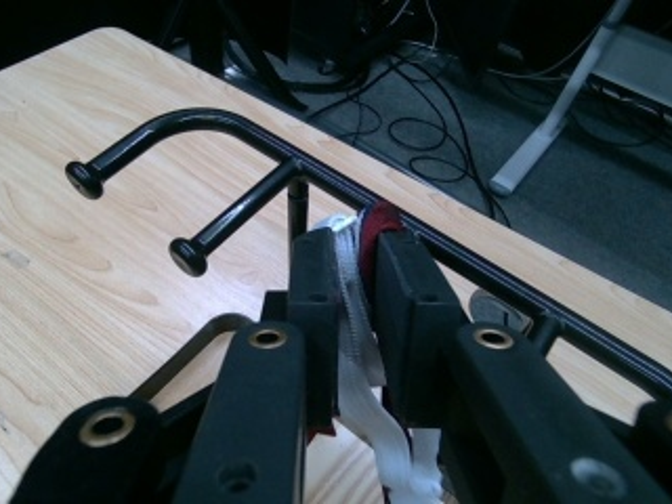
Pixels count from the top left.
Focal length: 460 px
The point at <437, 141> sits one hundred forty-nine centimetres from the camera.
From the lens, the point at <238, 76> is about one hundred fifty-four centimetres away.
A string stretched from the point at <616, 238> to the point at <238, 76> would measure one hundred twenty-seven centimetres.
The estimated depth of the point at <204, 152> from the camera is forty-three centimetres.
Seen from the camera, of the point at <66, 57> and the point at <616, 238> the further one is the point at <616, 238>.
The z-distance from the camera to the point at <652, 169> is one hundred fifty-two centimetres.
The estimated distance from the point at <437, 141> to the point at <204, 152> is one hundred nineteen centimetres.
A straight line from the point at <633, 145> to the point at <652, 169> would be eleven centimetres long.
